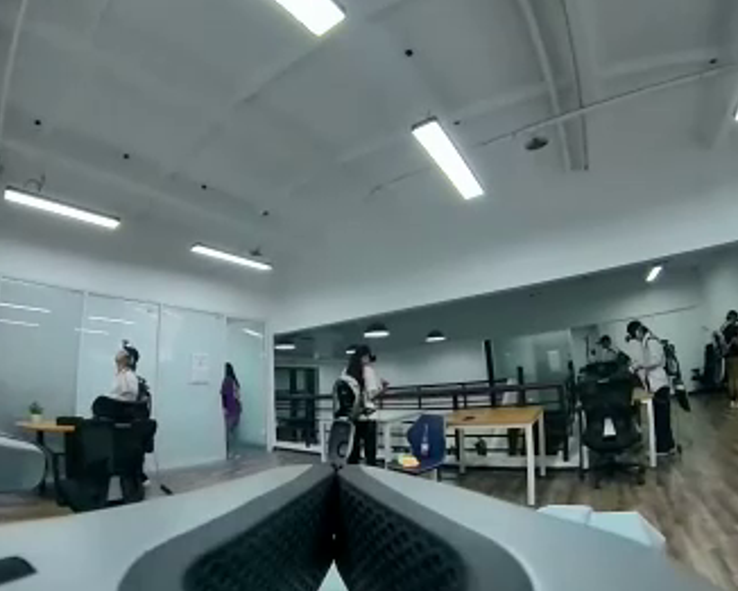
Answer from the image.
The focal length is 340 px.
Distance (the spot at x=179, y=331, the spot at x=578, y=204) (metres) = 5.5
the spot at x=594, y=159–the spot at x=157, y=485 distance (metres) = 6.2
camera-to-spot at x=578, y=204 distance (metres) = 3.6
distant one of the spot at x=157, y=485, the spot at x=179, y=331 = spot at x=179, y=331
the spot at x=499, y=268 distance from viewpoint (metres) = 4.1
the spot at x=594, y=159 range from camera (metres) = 3.5
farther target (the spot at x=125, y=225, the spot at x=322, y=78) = spot at x=125, y=225
